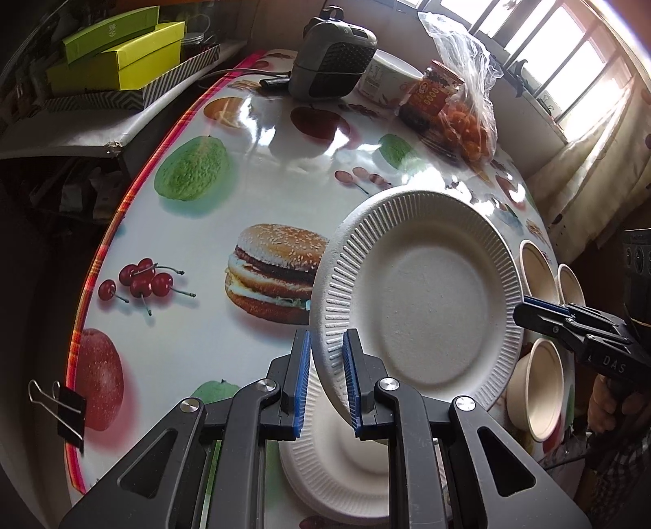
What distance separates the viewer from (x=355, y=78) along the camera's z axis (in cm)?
28.7

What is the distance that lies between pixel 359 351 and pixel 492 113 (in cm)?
55.2

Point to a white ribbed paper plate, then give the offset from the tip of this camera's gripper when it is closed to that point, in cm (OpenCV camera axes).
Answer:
(423, 297), offset (6.4, -1.9, 2.1)

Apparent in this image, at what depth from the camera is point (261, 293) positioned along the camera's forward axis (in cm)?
18.2

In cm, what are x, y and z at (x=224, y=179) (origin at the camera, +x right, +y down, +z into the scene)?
(-9.3, -8.8, 20.9)

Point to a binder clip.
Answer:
(61, 407)

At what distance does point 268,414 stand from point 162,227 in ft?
0.58

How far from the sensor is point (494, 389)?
0.441 ft

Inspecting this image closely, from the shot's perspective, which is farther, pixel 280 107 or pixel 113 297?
pixel 280 107

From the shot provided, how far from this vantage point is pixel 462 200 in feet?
0.52

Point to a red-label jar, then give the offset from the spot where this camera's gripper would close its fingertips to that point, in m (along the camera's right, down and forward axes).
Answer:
[431,98], offset (0.177, -0.321, 0.177)

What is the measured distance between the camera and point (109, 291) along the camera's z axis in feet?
0.46

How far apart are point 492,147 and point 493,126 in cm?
5.0

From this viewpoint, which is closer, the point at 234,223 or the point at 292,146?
the point at 234,223

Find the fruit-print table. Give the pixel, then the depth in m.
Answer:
(195, 334), 0.155 m

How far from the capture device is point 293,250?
0.667ft

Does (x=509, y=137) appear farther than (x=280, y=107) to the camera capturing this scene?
Yes

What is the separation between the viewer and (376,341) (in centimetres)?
13.8

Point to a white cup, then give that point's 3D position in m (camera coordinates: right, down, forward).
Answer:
(387, 77), at (0.107, -0.329, 0.318)

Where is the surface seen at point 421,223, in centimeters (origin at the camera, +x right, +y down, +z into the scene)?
(6.5, -3.3, 15.5)

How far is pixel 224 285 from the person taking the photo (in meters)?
0.17

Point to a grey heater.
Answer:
(334, 53)

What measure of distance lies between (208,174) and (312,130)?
0.475 ft
